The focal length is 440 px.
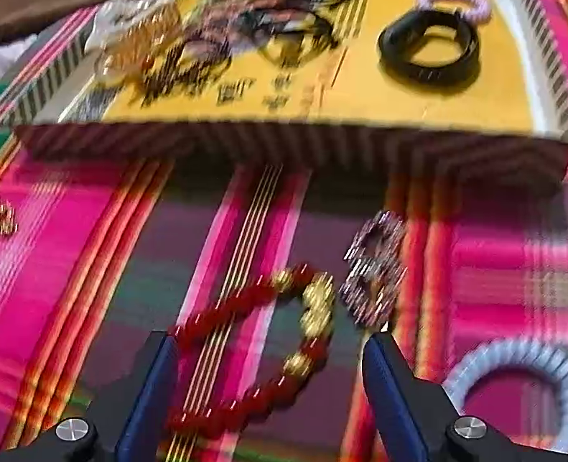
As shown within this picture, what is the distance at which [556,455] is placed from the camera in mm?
70

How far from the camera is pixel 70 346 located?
179 mm

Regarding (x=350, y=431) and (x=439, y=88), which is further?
(x=439, y=88)

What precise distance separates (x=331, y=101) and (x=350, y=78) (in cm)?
2.3

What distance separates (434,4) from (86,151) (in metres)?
0.26

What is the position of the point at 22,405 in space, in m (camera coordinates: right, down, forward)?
(-0.118, 0.079, 0.164)

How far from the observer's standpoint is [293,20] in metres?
0.29

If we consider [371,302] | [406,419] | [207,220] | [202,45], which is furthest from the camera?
[202,45]

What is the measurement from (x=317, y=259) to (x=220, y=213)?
54mm

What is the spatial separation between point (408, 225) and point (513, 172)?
5.3 cm

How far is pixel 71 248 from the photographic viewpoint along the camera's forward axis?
8.41 inches

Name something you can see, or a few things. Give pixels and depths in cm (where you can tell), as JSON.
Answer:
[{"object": "red-and-gold bead bracelet", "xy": [263, 348]}, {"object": "tray", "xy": [292, 146], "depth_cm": 19.7}, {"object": "blue coil hair tie", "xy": [522, 391]}]

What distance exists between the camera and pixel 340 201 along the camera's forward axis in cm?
19.7

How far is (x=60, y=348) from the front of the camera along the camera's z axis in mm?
179

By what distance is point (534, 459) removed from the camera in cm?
7.0

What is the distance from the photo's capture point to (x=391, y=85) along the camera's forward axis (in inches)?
9.17

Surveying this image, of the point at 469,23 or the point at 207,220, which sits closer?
the point at 207,220

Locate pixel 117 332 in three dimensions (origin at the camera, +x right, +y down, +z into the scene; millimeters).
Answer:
(-72, 44, 179)
